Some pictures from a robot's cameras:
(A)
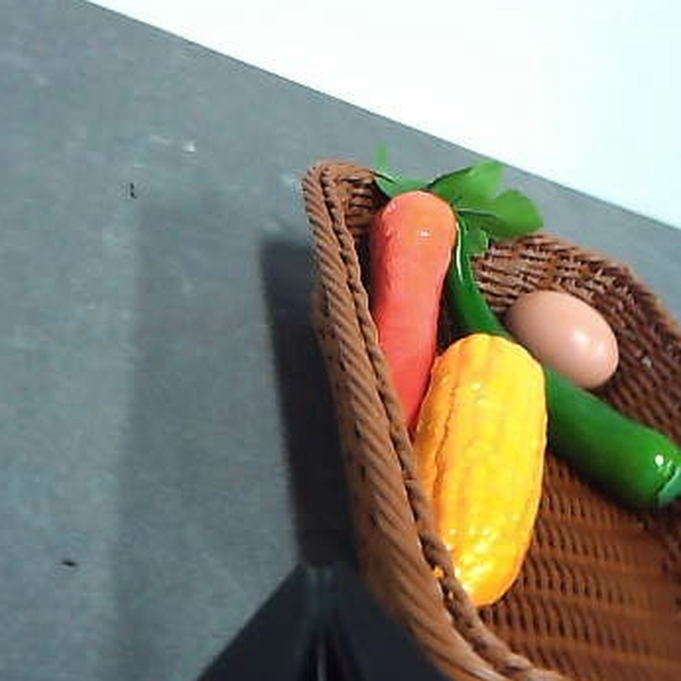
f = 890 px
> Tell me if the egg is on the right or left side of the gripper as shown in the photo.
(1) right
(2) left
(1)
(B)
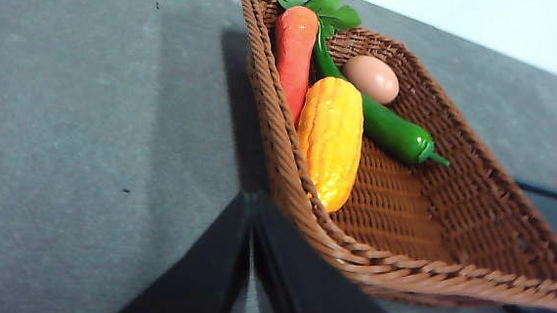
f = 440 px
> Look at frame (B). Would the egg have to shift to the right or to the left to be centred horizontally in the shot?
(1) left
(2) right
(1)
